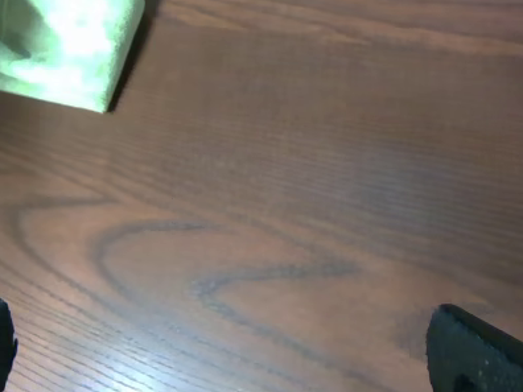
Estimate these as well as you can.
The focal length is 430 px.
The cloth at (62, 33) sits 36.8 centimetres from the gripper's fingertips.
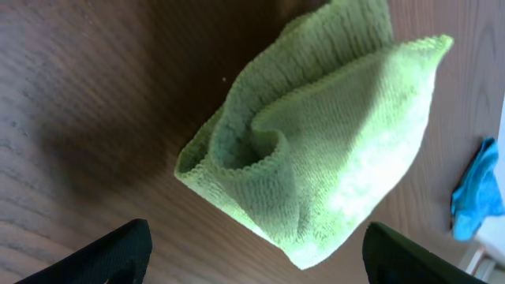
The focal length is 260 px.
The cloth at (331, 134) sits 6.3 centimetres from the gripper's fingertips.
